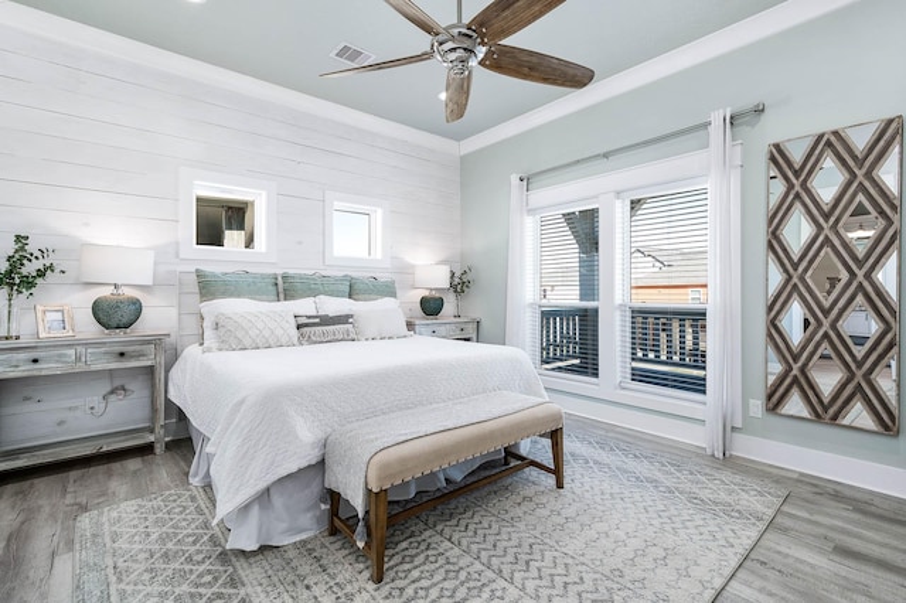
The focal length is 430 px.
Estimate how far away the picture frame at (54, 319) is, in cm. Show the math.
Edge pixels: (36, 322), (73, 322)
True span: about 24.7 cm
Span in pixels = 73 - 36 = 37 px
Depth = focal length * true span / span in pixels = 430 * 24.7 / 37 = 287.1 cm
